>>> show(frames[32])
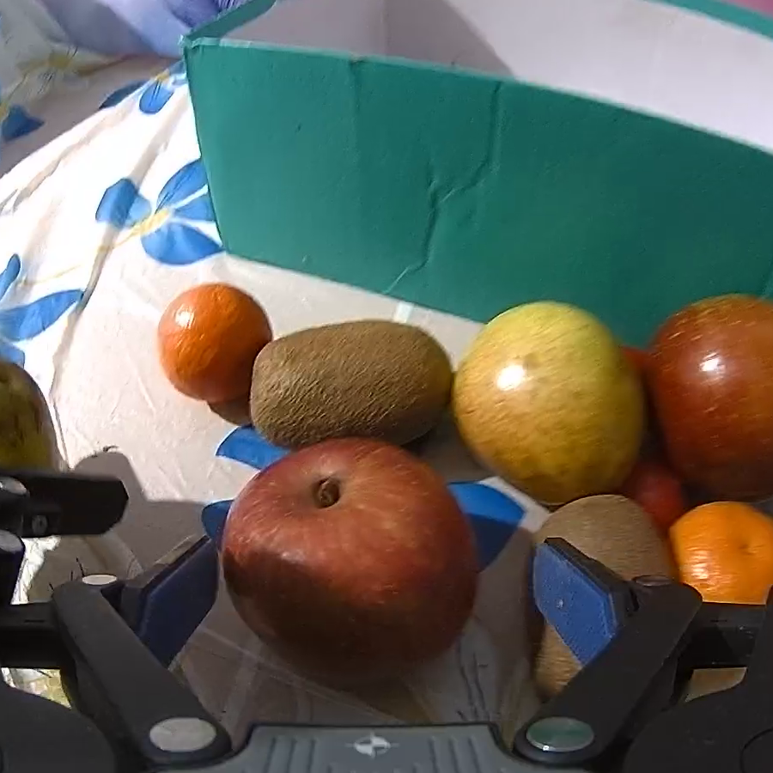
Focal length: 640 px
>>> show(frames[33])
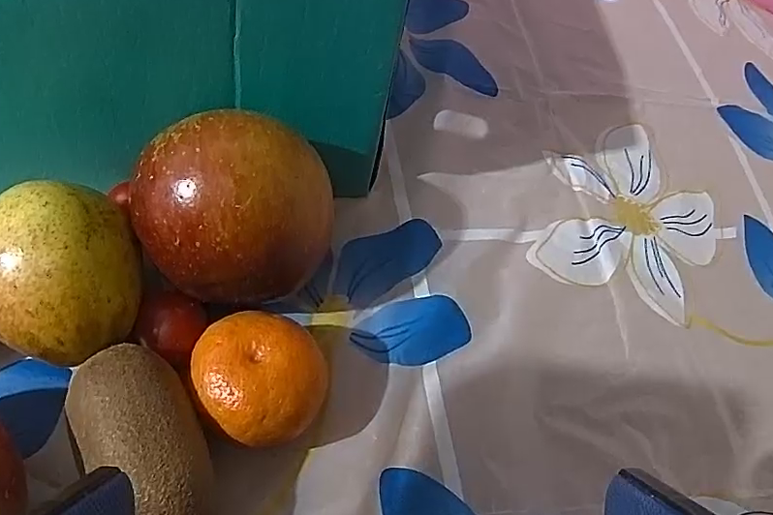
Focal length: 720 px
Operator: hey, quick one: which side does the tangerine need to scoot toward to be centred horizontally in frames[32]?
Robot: right
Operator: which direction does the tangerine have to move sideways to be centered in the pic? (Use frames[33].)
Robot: right
